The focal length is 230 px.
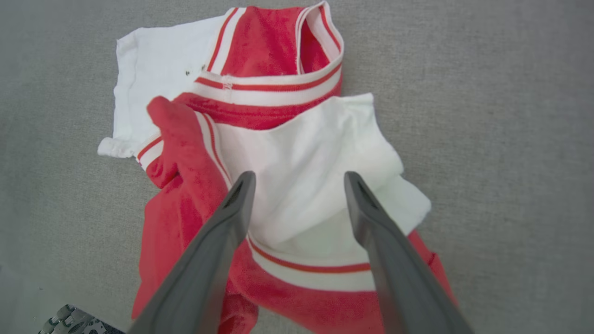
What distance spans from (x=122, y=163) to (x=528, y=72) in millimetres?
327

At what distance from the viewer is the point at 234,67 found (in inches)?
6.91

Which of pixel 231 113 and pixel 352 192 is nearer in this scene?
pixel 352 192

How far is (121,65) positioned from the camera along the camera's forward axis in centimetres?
22.0

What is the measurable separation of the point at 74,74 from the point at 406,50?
329mm

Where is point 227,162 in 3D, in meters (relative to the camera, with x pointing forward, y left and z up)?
(0.124, 0.037, 0.001)

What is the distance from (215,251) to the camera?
0.070m

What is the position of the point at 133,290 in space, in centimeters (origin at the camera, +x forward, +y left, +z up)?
(18.8, 13.8, -10.7)

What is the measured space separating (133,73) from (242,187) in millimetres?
203

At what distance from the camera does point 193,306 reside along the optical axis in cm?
5.7

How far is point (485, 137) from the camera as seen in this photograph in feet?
0.477

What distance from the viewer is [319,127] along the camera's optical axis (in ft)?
0.393

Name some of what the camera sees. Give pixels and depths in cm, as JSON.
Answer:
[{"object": "garment", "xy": [274, 42], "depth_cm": 17.2}]

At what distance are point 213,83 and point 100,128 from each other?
166 millimetres

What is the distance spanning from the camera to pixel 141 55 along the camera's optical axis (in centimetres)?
21.6

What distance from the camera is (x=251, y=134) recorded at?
0.409ft

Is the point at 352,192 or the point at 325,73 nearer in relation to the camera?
the point at 352,192

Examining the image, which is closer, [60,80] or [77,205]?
[77,205]
